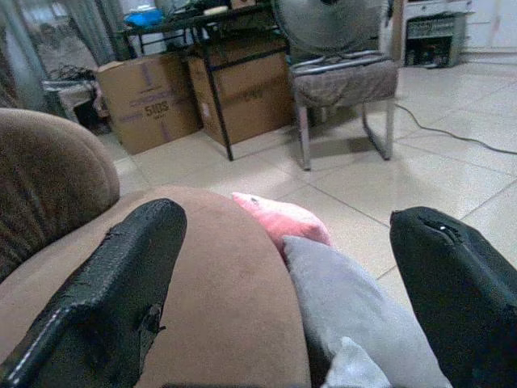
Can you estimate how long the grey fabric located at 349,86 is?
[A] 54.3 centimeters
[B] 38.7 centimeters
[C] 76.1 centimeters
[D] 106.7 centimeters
B

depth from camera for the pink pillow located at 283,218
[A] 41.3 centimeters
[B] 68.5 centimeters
B

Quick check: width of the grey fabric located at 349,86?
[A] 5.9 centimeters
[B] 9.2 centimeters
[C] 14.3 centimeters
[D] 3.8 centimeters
C

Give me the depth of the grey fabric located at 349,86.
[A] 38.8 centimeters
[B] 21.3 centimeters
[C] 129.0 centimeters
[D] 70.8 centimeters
C

